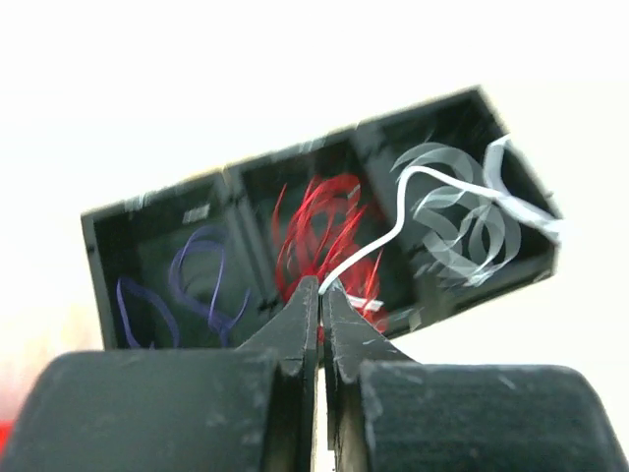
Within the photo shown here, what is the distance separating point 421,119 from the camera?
34.8cm

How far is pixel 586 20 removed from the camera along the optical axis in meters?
0.472

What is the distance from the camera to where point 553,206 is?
306 millimetres

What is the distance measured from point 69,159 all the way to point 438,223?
40.0cm

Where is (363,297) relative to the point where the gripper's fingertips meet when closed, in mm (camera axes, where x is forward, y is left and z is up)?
(164, -35, -30)

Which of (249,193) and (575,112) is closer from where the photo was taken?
(249,193)

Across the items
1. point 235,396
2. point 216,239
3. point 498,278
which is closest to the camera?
point 235,396

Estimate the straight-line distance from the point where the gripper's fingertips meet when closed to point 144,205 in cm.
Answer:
22.0

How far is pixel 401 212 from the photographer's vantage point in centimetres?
30.4

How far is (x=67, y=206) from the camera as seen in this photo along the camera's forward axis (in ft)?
1.305

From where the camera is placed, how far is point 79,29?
1.354 ft

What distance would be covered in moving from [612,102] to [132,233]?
530 millimetres

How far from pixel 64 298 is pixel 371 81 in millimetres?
397

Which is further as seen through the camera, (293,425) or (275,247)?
(275,247)

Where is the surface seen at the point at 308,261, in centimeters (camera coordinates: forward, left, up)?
(35.2, 1.0, -2.2)

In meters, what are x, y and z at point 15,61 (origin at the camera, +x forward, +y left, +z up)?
(0.402, 0.321, 0.185)

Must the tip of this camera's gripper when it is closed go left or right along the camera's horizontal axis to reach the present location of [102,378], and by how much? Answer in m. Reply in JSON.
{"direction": "left", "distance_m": 0.020}

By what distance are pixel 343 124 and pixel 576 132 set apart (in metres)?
0.258

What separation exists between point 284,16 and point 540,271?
0.356 metres

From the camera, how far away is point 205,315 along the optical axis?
35.5 centimetres

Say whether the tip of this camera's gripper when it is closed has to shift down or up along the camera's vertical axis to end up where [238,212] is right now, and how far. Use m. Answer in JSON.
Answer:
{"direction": "up", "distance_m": 0.038}

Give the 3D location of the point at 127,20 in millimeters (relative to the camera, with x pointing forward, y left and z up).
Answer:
(414, 210, 236)

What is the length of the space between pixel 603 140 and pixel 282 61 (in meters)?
0.368

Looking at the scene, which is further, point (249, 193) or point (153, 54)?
point (153, 54)

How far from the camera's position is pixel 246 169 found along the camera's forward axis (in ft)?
1.045

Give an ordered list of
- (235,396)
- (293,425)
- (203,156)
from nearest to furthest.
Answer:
(235,396) < (293,425) < (203,156)

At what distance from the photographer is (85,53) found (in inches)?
15.84
